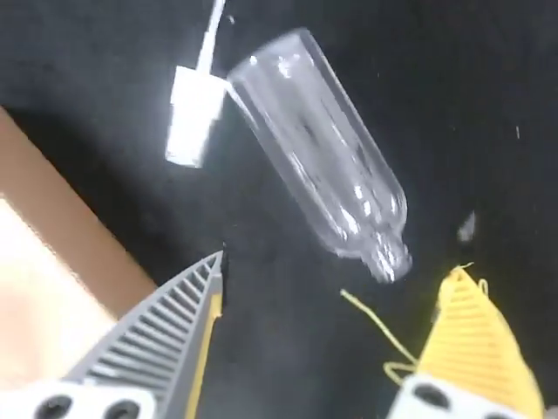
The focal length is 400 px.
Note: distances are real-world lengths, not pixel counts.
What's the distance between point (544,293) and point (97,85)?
Around 25 centimetres

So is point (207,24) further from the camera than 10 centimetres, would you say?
Yep

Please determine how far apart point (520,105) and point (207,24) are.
Around 15 centimetres

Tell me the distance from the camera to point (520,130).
Around 19 centimetres

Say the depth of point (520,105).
Around 19 centimetres

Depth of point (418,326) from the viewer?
Around 21 centimetres

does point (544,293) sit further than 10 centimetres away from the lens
Yep

